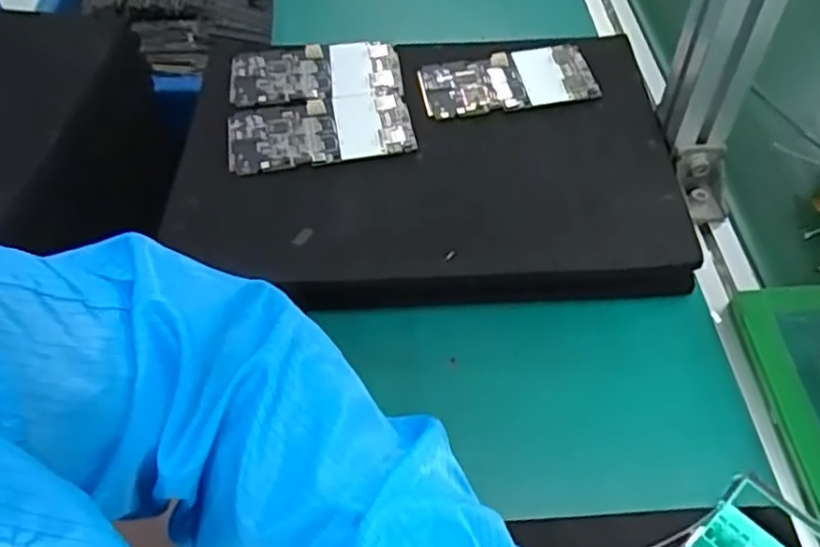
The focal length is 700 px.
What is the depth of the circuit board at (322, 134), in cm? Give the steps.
Edges: (227, 145), (410, 120)
True span: about 13.3 cm
Apparent span = sqrt((410 - 227)^2 + (145 - 120)^2) = 185 px
Depth = focal length * true span / apparent span = 700 * 13.3 / 185 = 50.3 cm
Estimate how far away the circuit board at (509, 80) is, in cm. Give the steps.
Edges: (421, 94), (589, 69)
True span: about 13.1 cm
Apparent span = sqrt((589 - 421)^2 + (94 - 69)^2) = 170 px
Depth = focal length * true span / apparent span = 700 * 13.1 / 170 = 53.9 cm
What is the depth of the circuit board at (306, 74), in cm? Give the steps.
Edges: (230, 80), (399, 66)
True span: about 12.9 cm
Apparent span = sqrt((399 - 230)^2 + (80 - 66)^2) = 170 px
Depth = focal length * true span / apparent span = 700 * 12.9 / 170 = 53.1 cm
